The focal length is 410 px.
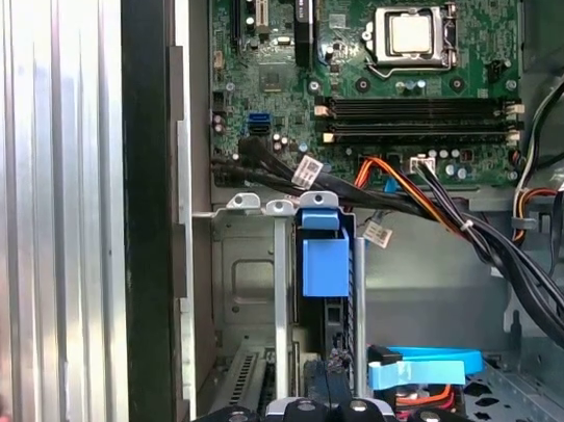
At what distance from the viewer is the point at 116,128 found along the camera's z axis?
0.348 meters

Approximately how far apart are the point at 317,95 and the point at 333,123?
26mm

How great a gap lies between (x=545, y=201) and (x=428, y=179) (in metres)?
0.083

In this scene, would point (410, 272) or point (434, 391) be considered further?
point (410, 272)

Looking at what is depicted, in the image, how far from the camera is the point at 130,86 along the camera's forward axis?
17.2 cm

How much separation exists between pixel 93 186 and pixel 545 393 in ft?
1.253

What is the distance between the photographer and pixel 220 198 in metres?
0.331

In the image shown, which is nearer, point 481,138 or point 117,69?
point 481,138

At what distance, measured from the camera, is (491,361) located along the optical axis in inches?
13.13

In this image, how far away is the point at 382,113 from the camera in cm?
31.7

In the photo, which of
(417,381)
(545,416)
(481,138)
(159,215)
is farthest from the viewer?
(481,138)

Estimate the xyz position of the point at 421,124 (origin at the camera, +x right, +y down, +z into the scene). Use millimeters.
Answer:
(109, -68, 317)

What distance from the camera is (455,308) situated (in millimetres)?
338

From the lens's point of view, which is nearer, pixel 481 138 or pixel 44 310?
pixel 481 138

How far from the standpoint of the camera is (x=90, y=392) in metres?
0.351

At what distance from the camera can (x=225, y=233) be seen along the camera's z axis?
342mm

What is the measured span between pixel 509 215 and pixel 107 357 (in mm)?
354

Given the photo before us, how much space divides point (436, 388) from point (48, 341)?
0.319 metres

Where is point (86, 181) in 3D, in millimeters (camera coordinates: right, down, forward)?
(-163, -25, 349)

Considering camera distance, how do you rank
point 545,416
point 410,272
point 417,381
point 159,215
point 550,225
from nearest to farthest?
point 417,381 < point 159,215 < point 545,416 < point 550,225 < point 410,272

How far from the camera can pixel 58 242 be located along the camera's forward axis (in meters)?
0.350

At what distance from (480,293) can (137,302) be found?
0.282 m

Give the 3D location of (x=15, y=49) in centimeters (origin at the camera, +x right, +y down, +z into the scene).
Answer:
(-22.3, -13.5, 35.3)
